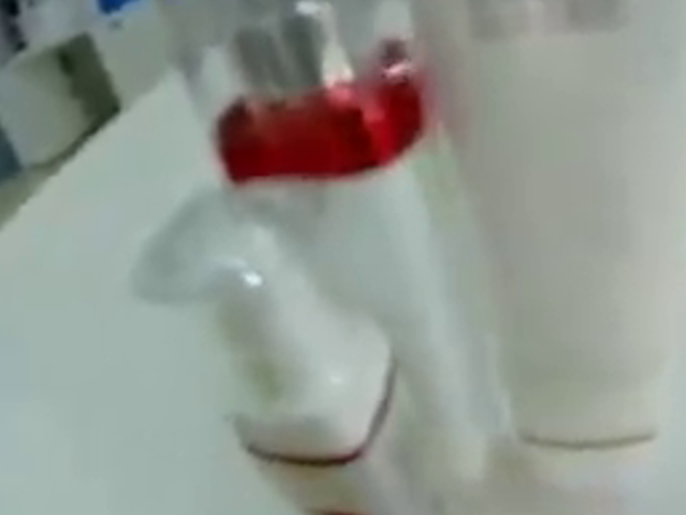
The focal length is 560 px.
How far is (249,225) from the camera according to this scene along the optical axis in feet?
0.271

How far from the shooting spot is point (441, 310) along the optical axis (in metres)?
0.105

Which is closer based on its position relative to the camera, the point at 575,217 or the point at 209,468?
the point at 575,217

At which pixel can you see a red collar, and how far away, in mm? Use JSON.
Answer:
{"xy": [326, 132], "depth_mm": 88}

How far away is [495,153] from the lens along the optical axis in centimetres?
8.3

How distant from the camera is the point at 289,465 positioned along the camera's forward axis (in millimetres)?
95

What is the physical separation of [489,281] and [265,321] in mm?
43

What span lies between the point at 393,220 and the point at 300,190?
16mm

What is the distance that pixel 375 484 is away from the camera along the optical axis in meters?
0.097

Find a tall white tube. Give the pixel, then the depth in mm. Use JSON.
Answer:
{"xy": [567, 65], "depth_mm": 71}

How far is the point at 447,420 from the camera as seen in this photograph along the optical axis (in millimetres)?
122

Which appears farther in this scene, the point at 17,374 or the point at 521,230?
the point at 17,374

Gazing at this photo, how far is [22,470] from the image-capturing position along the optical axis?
0.744 feet

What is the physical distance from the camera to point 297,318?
0.086 m

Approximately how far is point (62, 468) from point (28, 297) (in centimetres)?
18.2

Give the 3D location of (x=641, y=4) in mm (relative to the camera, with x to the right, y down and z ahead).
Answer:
(40, -37, 65)

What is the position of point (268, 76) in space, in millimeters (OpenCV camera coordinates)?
(-13, -30, 90)

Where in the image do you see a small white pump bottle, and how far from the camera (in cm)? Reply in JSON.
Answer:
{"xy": [300, 385], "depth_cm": 8.7}

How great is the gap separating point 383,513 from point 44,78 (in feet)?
12.126

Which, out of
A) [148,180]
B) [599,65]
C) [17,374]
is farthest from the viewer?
[148,180]
